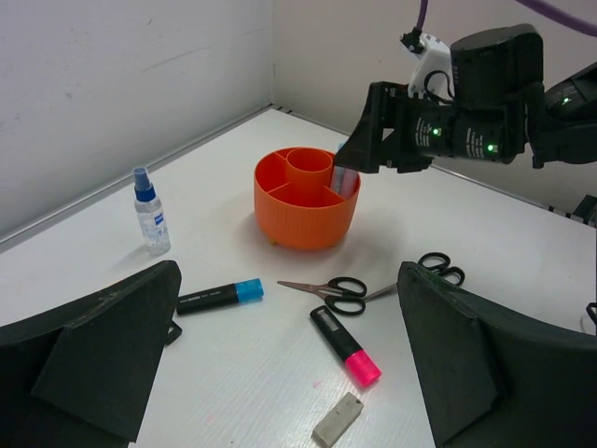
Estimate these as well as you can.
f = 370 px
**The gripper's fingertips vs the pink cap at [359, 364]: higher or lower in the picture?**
The gripper's fingertips are higher in the picture.

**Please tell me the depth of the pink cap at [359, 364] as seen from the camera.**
Roughly 38.6 centimetres from the viewpoint.

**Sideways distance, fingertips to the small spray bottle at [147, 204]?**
Something like 18.0 centimetres left.

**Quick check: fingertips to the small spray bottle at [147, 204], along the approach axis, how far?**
Approximately 22.0 centimetres.

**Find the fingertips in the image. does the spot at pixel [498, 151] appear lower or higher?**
In the image, the spot at pixel [498, 151] appears higher than the fingertips.

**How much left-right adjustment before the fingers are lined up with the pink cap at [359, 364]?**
6.8 centimetres right.

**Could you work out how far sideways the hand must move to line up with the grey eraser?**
About 4.9 centimetres right.

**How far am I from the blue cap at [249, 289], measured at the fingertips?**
I'd put it at 30.7 centimetres.

